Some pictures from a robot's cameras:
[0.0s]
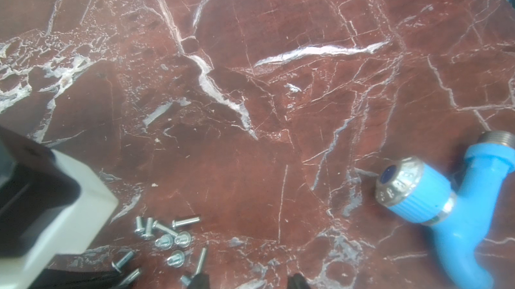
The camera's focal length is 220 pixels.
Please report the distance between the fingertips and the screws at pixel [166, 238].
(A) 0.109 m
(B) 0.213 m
A

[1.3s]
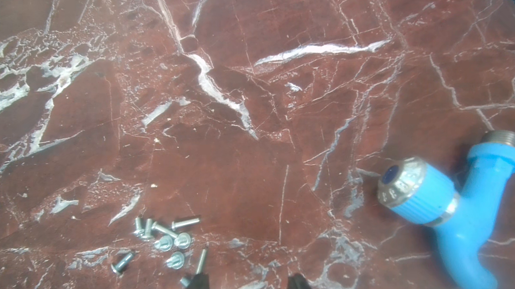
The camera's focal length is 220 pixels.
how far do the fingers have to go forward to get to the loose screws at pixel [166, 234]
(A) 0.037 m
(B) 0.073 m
B

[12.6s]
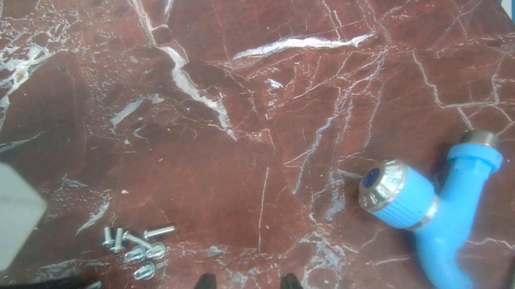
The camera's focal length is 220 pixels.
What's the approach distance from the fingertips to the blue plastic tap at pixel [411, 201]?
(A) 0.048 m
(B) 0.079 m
A

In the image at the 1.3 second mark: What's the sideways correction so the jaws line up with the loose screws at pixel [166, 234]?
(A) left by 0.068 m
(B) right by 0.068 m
A

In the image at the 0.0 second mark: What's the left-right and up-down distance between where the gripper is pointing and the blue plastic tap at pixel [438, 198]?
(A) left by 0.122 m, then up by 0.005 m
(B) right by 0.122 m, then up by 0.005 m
B

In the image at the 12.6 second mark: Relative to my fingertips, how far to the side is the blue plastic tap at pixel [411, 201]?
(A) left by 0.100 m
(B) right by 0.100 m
B

